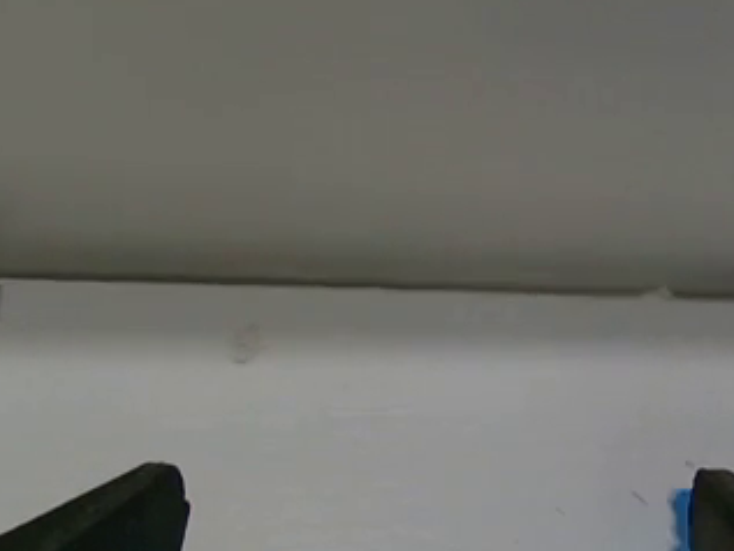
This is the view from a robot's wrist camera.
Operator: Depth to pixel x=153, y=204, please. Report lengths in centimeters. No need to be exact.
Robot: around 59 centimeters
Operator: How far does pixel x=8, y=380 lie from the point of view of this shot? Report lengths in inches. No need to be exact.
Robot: around 22 inches
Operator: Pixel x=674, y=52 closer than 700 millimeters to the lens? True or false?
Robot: true
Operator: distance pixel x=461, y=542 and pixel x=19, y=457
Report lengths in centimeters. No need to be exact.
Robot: around 25 centimeters
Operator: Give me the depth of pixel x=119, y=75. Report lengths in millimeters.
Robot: around 527 millimeters
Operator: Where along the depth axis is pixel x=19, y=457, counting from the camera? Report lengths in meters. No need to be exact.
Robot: around 0.52 meters
